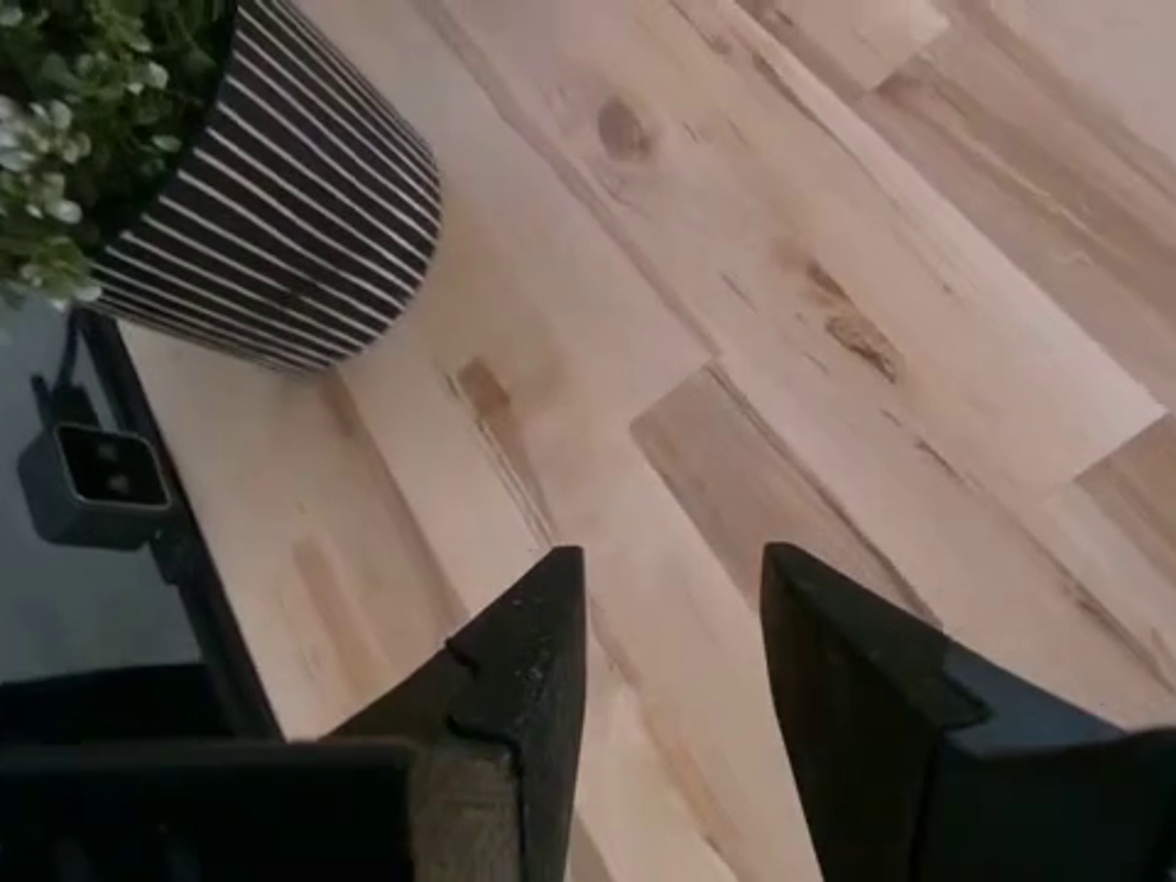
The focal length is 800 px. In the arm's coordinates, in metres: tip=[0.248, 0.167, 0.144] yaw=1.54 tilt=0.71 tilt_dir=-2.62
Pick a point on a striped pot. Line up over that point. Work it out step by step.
Striped pot: at (273, 209)
Spot straight below the gripper: (842, 605)
Error right in the image ≈ -0.159 m
Error up in the image ≈ 0.125 m
Image right, in the arm's axes = (cos(yaw), sin(yaw)) = (cos(1.54), sin(1.54)) = (0.031, 1.000)
Image up, in the arm's axes = (-sin(yaw), cos(yaw)) = (-1.000, 0.031)
Move = error right × image right + error up × image up = -0.159 × (0.031, 1.000) + 0.125 × (-1.000, 0.031) = (-0.130, -0.155) m
Goal = tip + move = (0.248, 0.167) + (-0.130, -0.155) = (0.118, 0.012) m
Length of the move = √((-0.130)² + (-0.155)²) = 0.202 m
Lined up before the move (within 0.02 m)? 0.202 ≥ 0.02, so no
